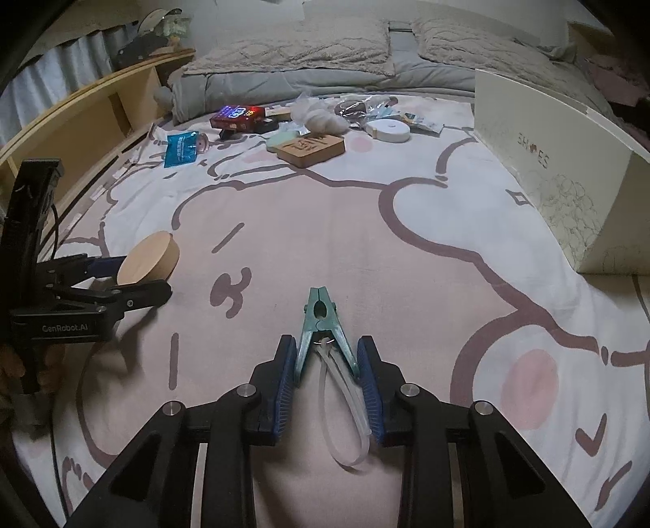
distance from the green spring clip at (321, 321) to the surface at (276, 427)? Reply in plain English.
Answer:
The green spring clip at (321, 321) and the surface at (276, 427) sit about 6.5 cm from each other.
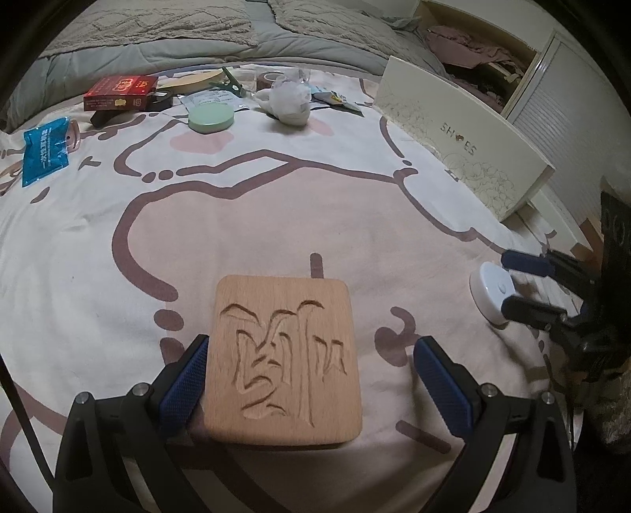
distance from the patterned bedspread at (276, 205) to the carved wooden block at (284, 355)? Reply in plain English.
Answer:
The patterned bedspread at (276, 205) and the carved wooden block at (284, 355) sit about 9.7 cm from each other.
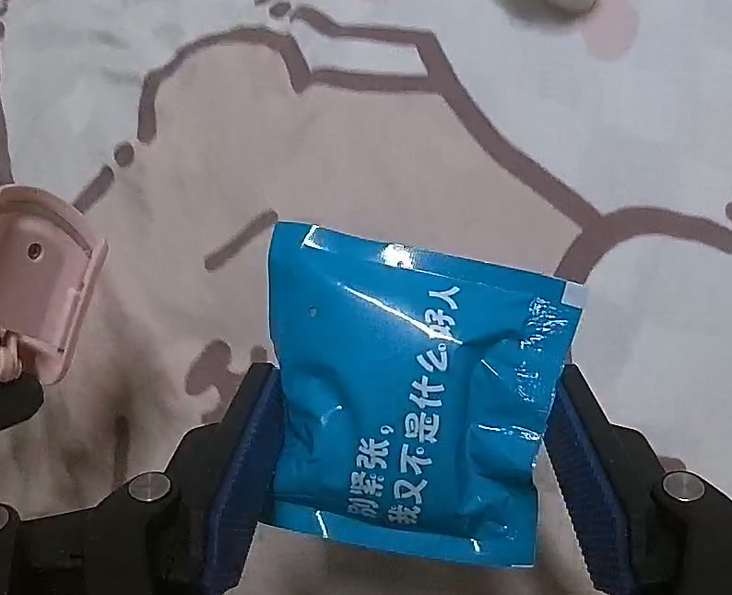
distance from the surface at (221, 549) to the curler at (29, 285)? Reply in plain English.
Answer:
The surface at (221, 549) and the curler at (29, 285) sit about 10.1 cm from each other.
